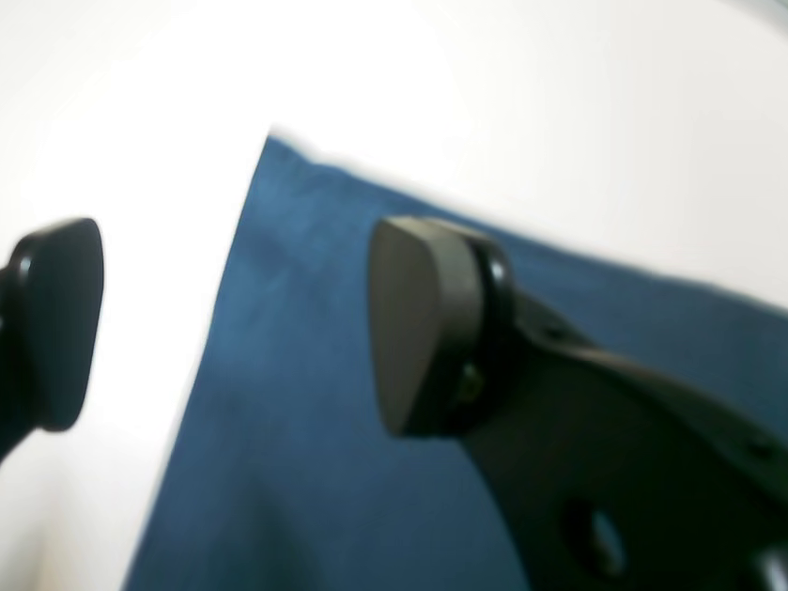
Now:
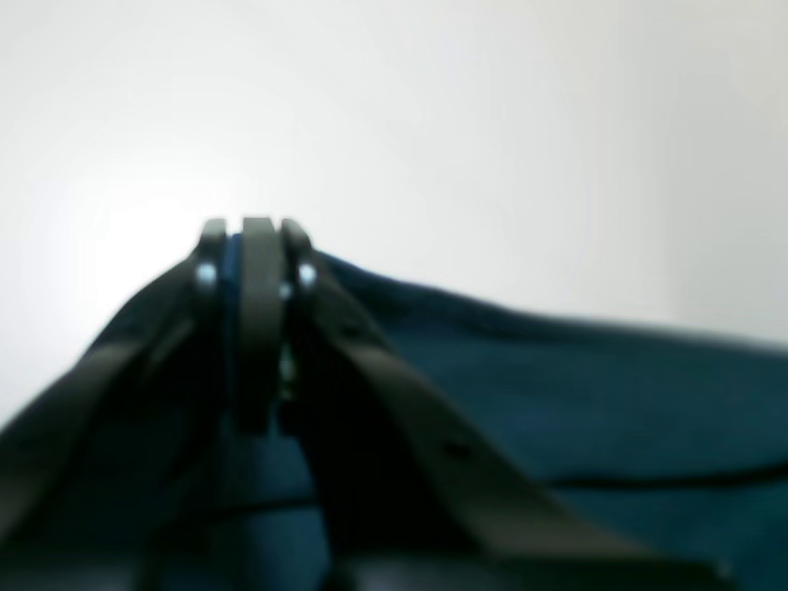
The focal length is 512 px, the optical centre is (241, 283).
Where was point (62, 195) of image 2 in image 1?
[220, 208]
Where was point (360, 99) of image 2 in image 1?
[452, 138]
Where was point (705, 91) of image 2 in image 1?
[750, 139]
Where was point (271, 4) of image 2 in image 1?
[376, 57]
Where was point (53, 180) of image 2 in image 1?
[212, 196]
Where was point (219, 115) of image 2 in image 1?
[338, 148]
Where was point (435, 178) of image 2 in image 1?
[517, 206]
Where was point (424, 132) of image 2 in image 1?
[506, 167]
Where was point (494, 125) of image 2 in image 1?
[566, 163]
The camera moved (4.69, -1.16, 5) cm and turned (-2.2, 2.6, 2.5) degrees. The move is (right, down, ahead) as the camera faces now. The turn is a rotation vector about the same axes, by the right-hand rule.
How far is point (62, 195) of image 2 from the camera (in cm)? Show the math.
In image 1: (220, 208)
Lens distortion: small
Corrected for the turn = (220, 208) rotated by (2.2, -2.6, -2.5) degrees = (193, 189)
Disparity in x = 193 - 62 = 131 px
Pixels from centre = 193 - 241 = -48 px
Depth = (focal length * move right - pixels from centre * move ahead) / disparity = (512 * 4.69 - (-48) * 5) / 131 = (2401.28 - (-240)) / 131 = 2641.28 / 131 = 20.2 cm
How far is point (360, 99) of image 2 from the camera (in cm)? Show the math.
In image 1: (452, 138)
Lens distortion: small
Corrected for the turn = (452, 138) rotated by (2.2, -2.6, -2.5) degrees = (421, 111)
Disparity in x = 421 - 360 = 61 px
Pixels from centre = 421 - 241 = 180 px
Depth = (focal length * move right - pixels from centre * move ahead) / disparity = (512 * 4.69 - 180 * 5) / 61 = (2401.28 - 900) / 61 = 1501.28 / 61 = 24.6 cm
